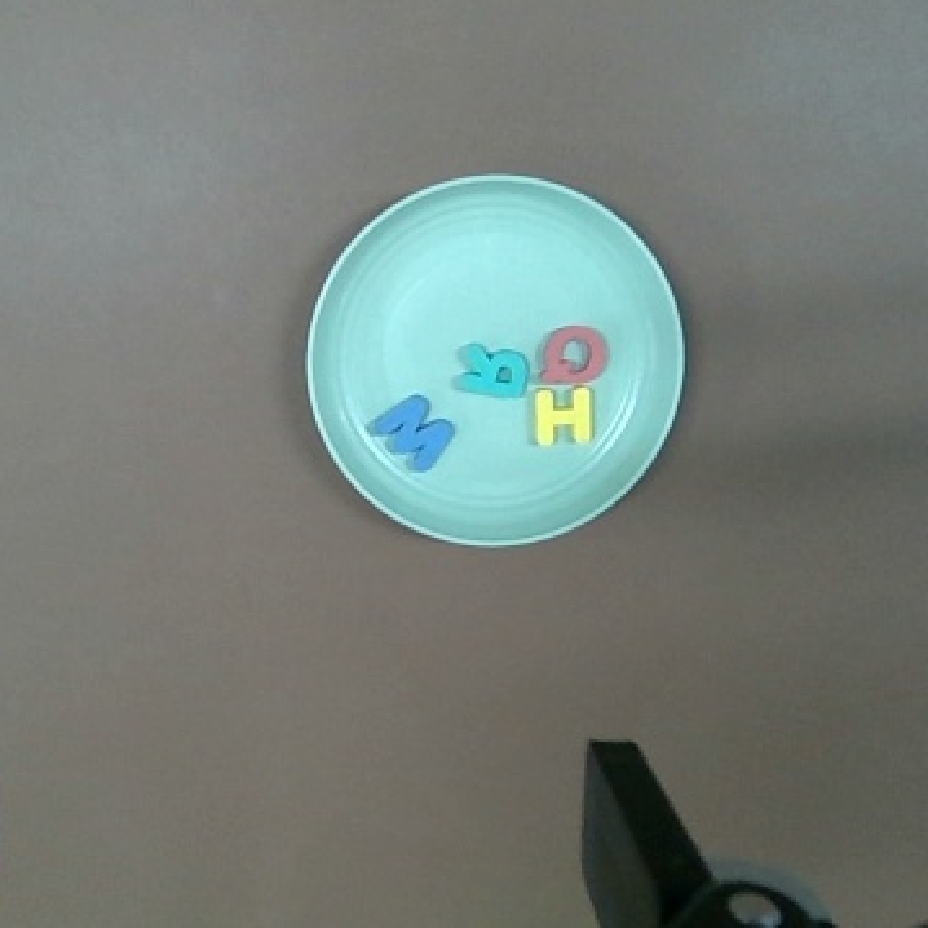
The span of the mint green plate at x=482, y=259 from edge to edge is 198mm.
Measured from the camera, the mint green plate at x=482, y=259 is 542mm away.
